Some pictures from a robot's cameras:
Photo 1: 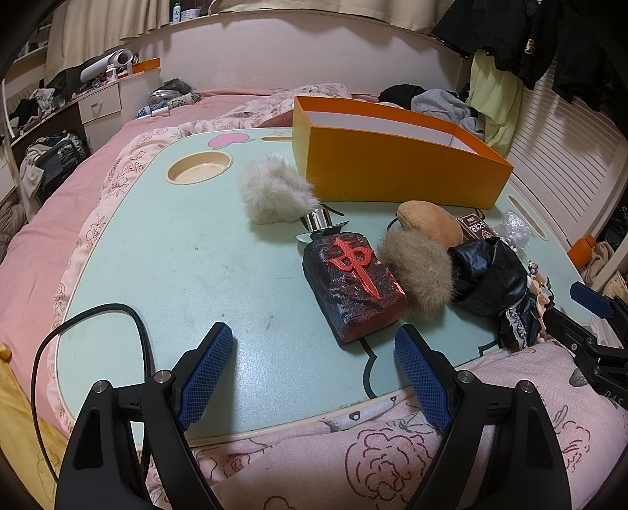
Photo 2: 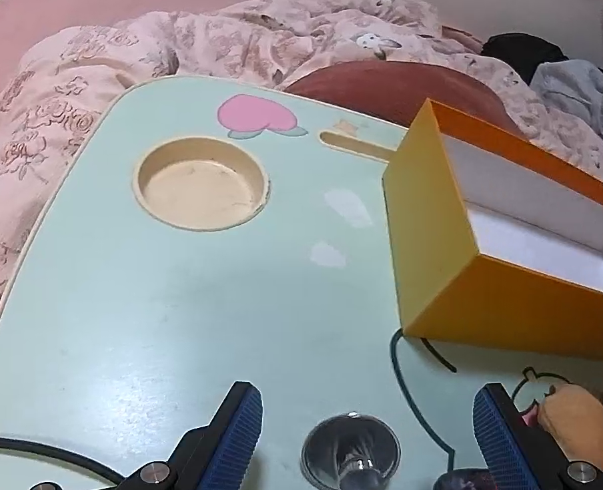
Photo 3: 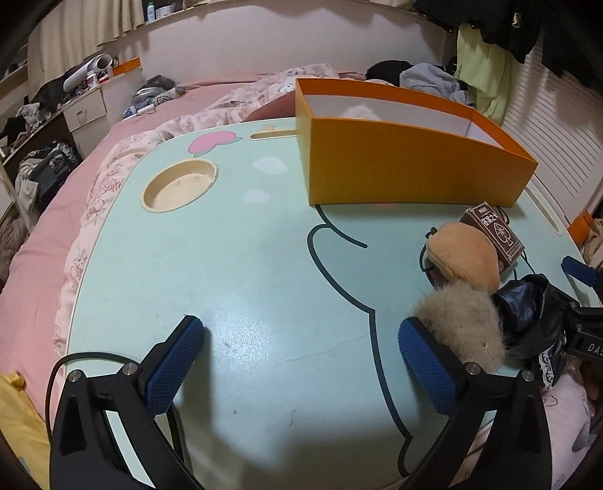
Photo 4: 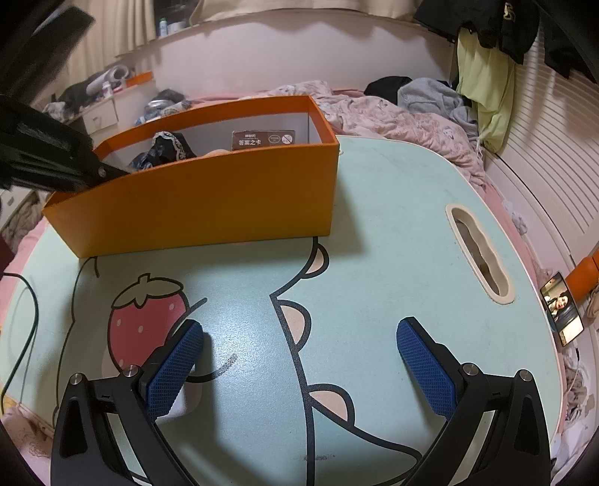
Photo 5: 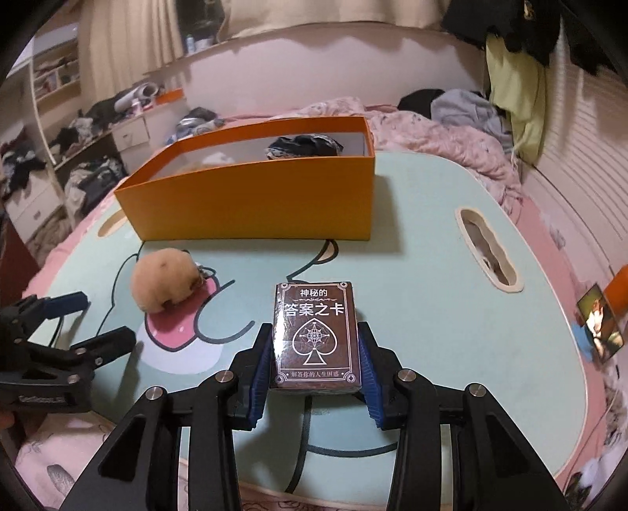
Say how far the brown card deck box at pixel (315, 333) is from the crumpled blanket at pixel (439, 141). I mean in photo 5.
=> Around 34.6 inches.
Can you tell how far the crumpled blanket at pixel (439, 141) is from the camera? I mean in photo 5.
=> I'd estimate 27.3 inches.
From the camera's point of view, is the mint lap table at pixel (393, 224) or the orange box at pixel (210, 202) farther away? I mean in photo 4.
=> It would be the mint lap table.
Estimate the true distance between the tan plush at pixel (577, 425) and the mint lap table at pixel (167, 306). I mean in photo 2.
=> About 7.9 inches.
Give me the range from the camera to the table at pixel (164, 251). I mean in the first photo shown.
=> I'd say 6.1 inches.
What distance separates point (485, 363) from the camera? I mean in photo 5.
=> It's about 4.1 inches away.
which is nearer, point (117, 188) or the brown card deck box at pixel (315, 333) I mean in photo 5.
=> Going with the brown card deck box at pixel (315, 333).
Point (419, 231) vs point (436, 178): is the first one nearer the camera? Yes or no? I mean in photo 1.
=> Yes.
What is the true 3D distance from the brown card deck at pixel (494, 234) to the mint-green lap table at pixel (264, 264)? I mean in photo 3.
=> Straight line: 6.6 inches.
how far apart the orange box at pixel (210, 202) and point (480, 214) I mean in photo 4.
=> Roughly 9.4 inches in a straight line.
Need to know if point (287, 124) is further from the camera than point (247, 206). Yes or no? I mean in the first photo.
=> Yes.
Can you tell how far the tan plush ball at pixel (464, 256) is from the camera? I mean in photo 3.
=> 4.1 inches from the camera.
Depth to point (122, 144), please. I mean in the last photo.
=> 42.0 inches, roughly.
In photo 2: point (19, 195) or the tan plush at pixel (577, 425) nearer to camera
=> The tan plush at pixel (577, 425) is nearer the lens.
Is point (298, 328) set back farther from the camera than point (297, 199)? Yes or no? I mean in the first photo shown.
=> No.
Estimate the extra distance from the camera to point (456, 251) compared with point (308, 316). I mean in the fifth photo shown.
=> About 2.0 inches further away.
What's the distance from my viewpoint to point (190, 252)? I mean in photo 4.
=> About 5.9 inches from the camera.
